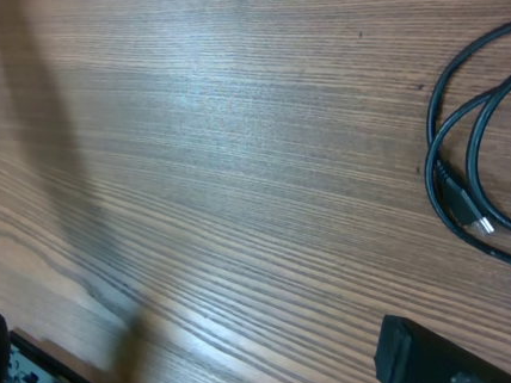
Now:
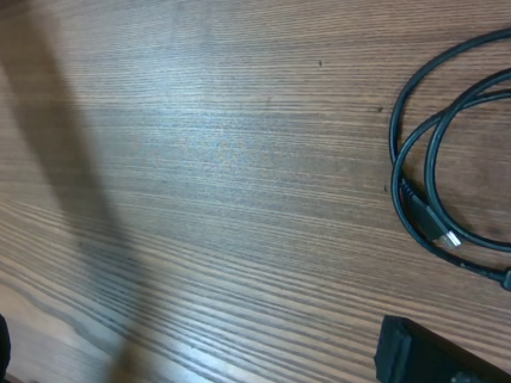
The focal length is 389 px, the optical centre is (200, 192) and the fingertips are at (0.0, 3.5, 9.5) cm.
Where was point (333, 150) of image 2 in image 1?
[366, 128]
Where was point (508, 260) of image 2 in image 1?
out of view
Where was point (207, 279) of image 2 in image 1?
[224, 251]
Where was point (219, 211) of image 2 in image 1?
[241, 183]
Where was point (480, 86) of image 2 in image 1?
out of view
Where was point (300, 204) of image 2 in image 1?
[326, 181]
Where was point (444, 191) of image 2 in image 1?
[482, 176]
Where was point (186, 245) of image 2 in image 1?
[206, 215]
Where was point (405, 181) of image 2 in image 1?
[440, 163]
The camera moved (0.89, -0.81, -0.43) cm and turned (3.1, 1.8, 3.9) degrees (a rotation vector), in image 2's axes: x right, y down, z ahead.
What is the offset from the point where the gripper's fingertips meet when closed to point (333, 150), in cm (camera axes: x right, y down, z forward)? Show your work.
Match in image 1: (366, 128)
Lens distortion: small
Without the rotation = (366, 128) rotated by (-3.1, -1.8, -3.9) degrees = (347, 140)
Parallax in x = 347 - 333 = 14 px
Pixels from centre = 347 - 200 = 147 px
Depth = (focal length * move right - pixels from centre * move ahead) / parallax = (389 * 0.89 - 147 * (-0.43)) / 14 = (346.21 - (-63.21)) / 14 = 409.42 / 14 = 29.2 cm
Right of the camera = (x - centre x) * depth / focal length = (333 - 200) * 29.2 / 389 = 10.0 cm
Down from the camera = (y - centre y) * depth / focal length = (150 - 192) * 29.2 / 389 = -3.2 cm
Offset = (right, down, depth) - fingertips = (10.0, -3.2, 29.2) - (0.0, 3.5, 9.5) = (10.0, -6.7, 19.7) cm
Between the fingers? no
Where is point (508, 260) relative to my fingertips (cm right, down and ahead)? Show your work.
Match in image 1: out of view, so can't triangulate
Estimated depth: about 24.3 cm
Right of the camera: about 19.5 cm
Down from the camera: about 4.3 cm
Offset = (right, down, depth) - fingertips = (19.5, 4.3, 24.3) - (0.0, 3.5, 9.5) = (19.5, 0.8, 14.8) cm
Between the fingers? no
